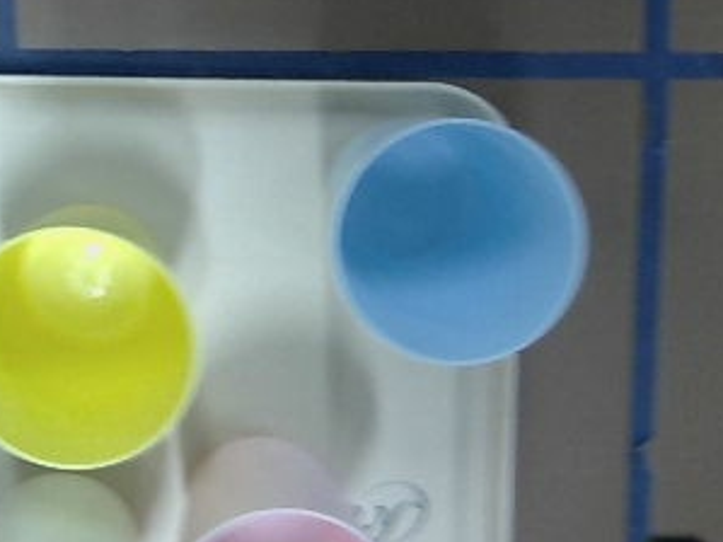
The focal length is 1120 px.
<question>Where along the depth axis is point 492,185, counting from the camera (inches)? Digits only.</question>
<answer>15.6</answer>
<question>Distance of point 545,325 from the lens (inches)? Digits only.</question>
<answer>14.0</answer>
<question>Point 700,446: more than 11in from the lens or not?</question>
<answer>yes</answer>
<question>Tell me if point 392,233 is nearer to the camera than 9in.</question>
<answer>no</answer>
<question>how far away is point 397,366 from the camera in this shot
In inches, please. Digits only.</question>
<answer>17.4</answer>
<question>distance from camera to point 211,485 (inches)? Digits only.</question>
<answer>15.7</answer>
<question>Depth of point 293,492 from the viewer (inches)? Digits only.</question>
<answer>15.0</answer>
